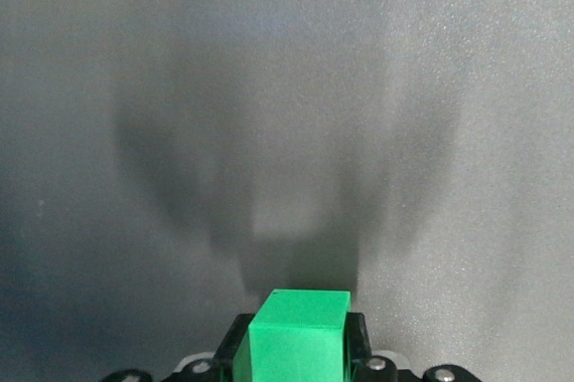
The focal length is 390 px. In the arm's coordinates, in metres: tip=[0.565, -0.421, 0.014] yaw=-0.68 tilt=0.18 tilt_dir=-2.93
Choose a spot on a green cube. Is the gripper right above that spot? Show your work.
Green cube: pixel (300, 353)
Spot straight below the gripper: (300, 352)
Offset right in the image ≈ 0.005 m
Offset up in the image ≈ 0.019 m
Image right, in the arm's axes = (cos(yaw), sin(yaw)) = (cos(-0.68), sin(-0.68)) = (0.778, -0.629)
Image up, in the arm's axes = (-sin(yaw), cos(yaw)) = (0.629, 0.778)
Move = offset right × image right + offset up × image up = 0.005 × (0.778, -0.629) + 0.019 × (0.629, 0.778) = (0.016, 0.012) m
Goal = tip + move = (0.565, -0.421) + (0.016, 0.012) = (0.581, -0.409) m
Length of the move = √(0.016² + 0.012²) = 0.02000 m
Lined up (within 0.02 m)? 0.02000 ≥ 0.02, so no
